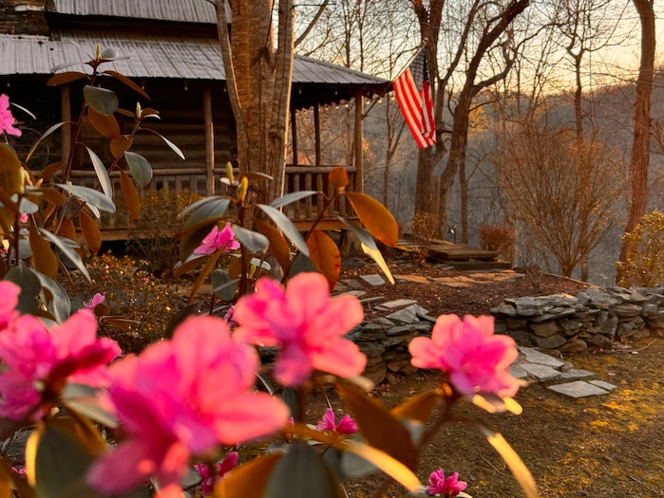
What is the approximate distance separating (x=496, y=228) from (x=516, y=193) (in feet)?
3.36

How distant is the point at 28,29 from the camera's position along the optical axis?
406 inches

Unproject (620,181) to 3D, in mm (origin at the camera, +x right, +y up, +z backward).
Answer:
(4578, 1065, -9971)

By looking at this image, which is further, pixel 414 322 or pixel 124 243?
pixel 124 243

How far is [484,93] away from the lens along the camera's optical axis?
2352 centimetres

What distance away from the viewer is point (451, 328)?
0.63 metres

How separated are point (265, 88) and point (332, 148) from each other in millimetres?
31654

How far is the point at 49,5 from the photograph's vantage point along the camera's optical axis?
34.2 feet

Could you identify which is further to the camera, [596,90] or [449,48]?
[596,90]

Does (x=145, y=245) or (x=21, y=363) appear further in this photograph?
(x=145, y=245)

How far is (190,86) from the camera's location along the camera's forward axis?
34.9 ft

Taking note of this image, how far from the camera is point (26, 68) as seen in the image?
853 cm

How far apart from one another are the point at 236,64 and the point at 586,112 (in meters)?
14.6

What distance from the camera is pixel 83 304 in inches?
62.6

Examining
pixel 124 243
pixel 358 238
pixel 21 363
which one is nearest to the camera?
pixel 21 363

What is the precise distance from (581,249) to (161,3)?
7.99 metres

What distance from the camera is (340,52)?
20.4m

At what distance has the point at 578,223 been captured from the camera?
9.59 metres

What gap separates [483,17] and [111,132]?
14.6m

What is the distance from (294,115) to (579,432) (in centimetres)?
882

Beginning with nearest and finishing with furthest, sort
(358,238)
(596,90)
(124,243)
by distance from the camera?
(358,238) < (124,243) < (596,90)

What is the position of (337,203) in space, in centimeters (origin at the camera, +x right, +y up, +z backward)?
(10, 67, -955)

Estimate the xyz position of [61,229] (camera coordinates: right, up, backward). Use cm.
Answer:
(-62, 5, -158)
